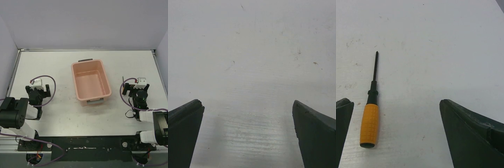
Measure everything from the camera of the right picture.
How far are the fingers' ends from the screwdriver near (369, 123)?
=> approx. 2.5 inches
